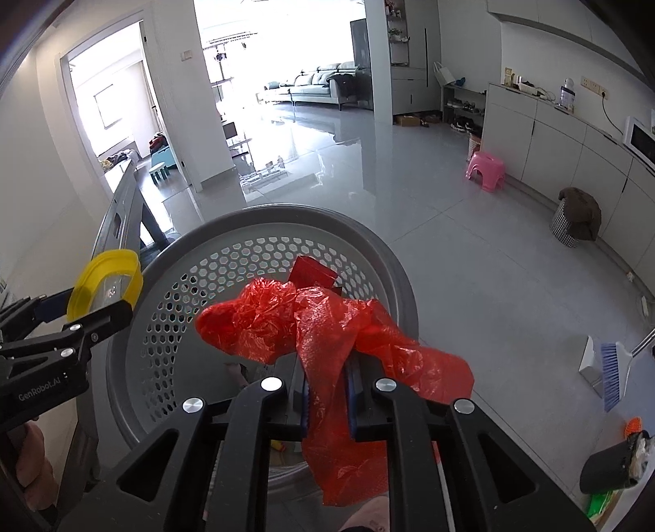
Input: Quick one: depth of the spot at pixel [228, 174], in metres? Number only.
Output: 2.178
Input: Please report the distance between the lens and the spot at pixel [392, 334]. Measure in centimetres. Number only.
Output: 11.0
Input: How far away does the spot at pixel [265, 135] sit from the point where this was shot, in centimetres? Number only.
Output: 297.1
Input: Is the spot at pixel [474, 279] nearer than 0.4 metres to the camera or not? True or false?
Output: False
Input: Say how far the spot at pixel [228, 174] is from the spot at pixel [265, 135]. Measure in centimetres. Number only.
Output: 123.9
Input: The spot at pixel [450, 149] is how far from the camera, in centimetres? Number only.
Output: 210.0
